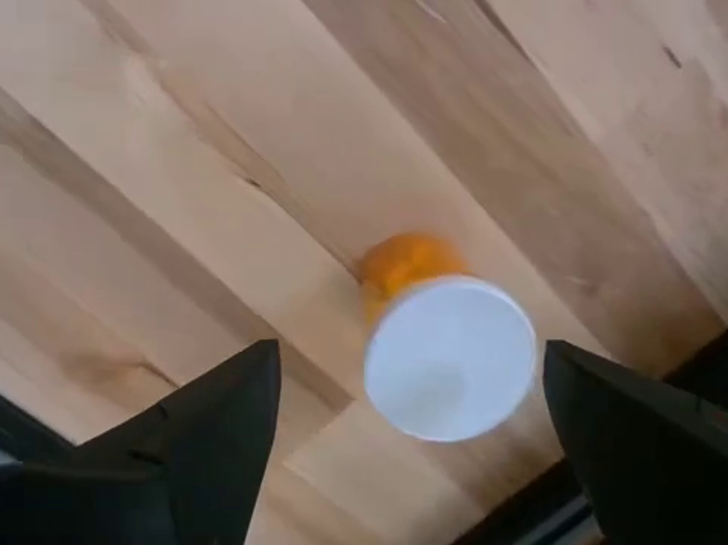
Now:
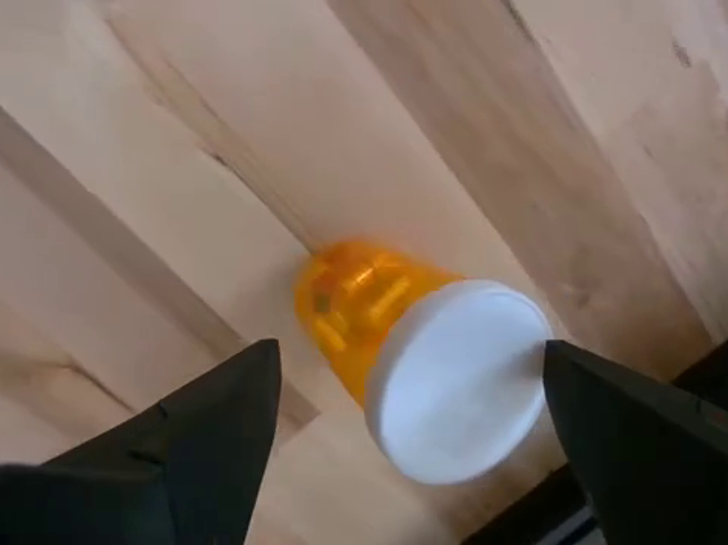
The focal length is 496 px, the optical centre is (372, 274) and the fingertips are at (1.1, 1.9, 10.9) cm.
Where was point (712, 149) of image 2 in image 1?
[708, 142]
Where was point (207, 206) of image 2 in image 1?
[249, 226]
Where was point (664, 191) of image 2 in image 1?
[664, 184]
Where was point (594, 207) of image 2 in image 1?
[596, 204]
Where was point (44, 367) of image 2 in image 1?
[123, 366]
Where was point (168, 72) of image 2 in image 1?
[206, 112]
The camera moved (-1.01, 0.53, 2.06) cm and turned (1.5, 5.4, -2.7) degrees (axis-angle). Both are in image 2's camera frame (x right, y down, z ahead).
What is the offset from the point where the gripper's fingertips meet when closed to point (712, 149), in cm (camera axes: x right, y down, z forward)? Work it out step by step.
Match in image 1: (708, 142)
Lens distortion: small
Corrected for the turn = (708, 142) rotated by (-1.5, -5.4, 2.7) degrees = (647, 177)
Shift in x = 647 - 712 = -65 px
Pixels from centre = 647 - 372 = 275 px
Depth = (focal length · move right - pixels from centre · move ahead) / shift = (496 · (-1.01) - 275 · 2.06) / (-65) = (-500.96 - 566.5) / (-65) = -1067.46 / (-65) = 16.4 cm
Right of the camera = (x - centre x) · depth / focal length = (712 - 372) · 16.4 / 496 = 11.2 cm
Down from the camera = (y - centre y) · depth / focal length = (149 - 274) · 16.4 / 496 = -4.1 cm
From the fingertips = (right, down, depth) - fingertips = (11.2, -4.1, 16.4) - (1.1, 1.9, 10.9) = (10.1, -6.0, 5.5) cm
Between the fingers? no
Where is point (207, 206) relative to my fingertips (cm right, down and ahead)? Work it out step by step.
Match in image 1: (249, 226)
Lens distortion: small
Corrected for the turn = (249, 226) rotated by (-1.5, -5.4, 2.7) degrees = (201, 231)
Shift in y = 231 - 206 = 25 px
Pixels from centre = 231 - 274 = -43 px
Depth = (focal length · move down - pixels from centre · move ahead) / shift = (496 · 0.53 - (-43) · 2.06) / 25 = (262.88 - (-88.58)) / 25 = 351.46 / 25 = 14.1 cm
Right of the camera = (x - centre x) · depth / focal length = (207 - 372) · 14.1 / 496 = -4.7 cm
Down from the camera = (y - centre y) · depth / focal length = (206 - 274) · 14.1 / 496 = -1.9 cm
From the fingertips = (right, down, depth) - fingertips = (-4.7, -1.9, 14.1) - (1.1, 1.9, 10.9) = (-5.8, -3.8, 3.2) cm
Between the fingers? no
